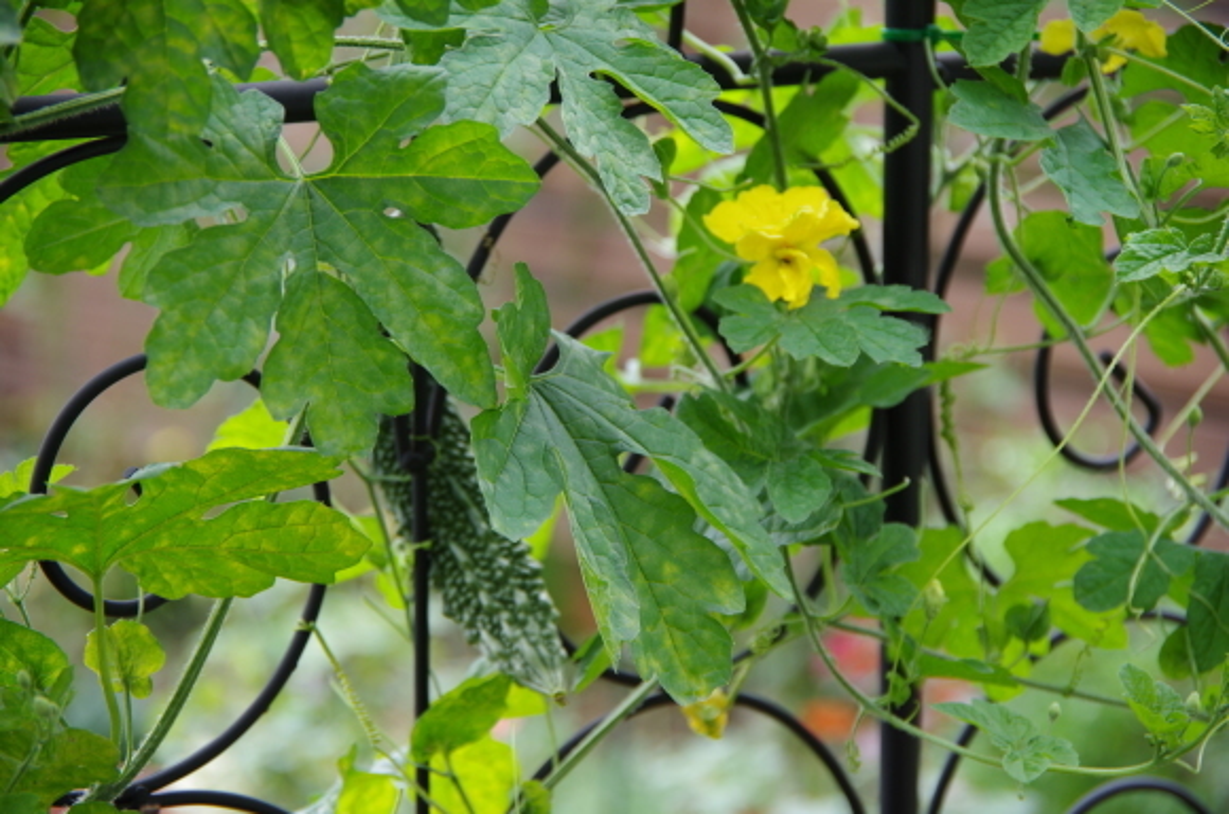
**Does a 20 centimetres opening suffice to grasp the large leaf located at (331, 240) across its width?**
yes

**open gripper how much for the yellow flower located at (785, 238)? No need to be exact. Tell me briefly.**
The yellow flower located at (785, 238) is approximately 4 centimetres in width.

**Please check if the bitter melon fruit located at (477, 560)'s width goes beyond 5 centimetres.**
no

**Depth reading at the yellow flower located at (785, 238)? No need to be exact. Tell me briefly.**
Looking through the camera, the yellow flower located at (785, 238) is about 60 centimetres away.

